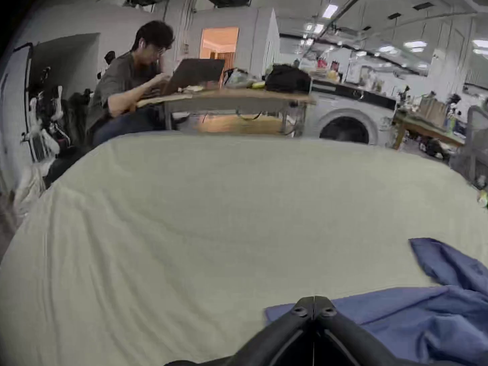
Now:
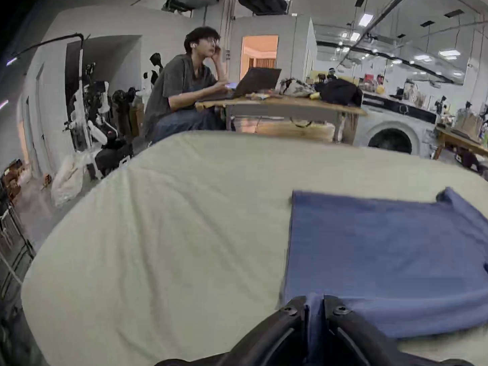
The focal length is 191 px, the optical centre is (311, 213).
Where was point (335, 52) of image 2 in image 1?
[299, 44]
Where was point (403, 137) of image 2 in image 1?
[359, 126]
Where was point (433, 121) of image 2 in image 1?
[392, 108]
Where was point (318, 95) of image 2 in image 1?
[263, 84]
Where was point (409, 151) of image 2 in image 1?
[366, 140]
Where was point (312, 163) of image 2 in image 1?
[234, 163]
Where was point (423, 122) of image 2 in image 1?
[381, 109]
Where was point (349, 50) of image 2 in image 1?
[313, 42]
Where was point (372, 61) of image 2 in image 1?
[337, 53]
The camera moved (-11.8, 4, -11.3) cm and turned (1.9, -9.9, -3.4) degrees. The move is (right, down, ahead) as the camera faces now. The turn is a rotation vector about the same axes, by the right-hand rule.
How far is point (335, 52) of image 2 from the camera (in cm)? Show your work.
Match in image 1: (299, 44)
Lens distortion: too large to triangulate
Estimated depth ~ 518.1 cm
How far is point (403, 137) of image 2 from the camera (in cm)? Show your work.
Match in image 1: (359, 126)
Lens distortion: too large to triangulate
Estimated depth ~ 121.8 cm
